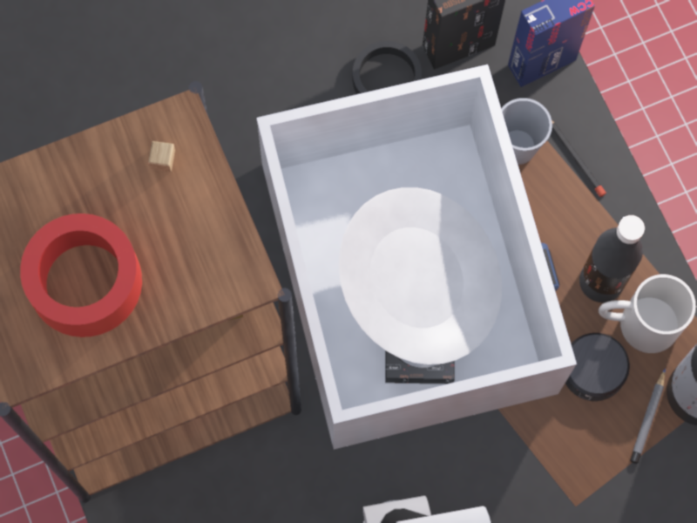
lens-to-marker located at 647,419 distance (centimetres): 216
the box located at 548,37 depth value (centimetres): 217
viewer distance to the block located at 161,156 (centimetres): 166
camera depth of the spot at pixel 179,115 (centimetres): 169
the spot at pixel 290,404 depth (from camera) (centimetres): 211
